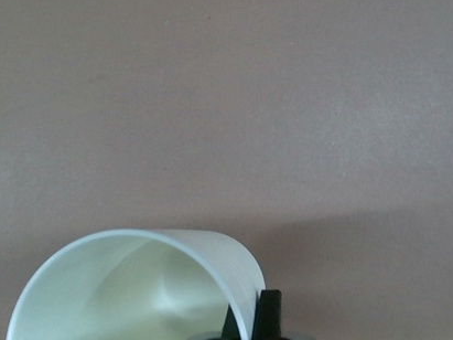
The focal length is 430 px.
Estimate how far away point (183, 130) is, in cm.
25.3
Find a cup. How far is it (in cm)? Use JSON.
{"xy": [118, 291], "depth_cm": 17.3}
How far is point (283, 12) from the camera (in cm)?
25.4
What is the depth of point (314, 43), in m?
0.252
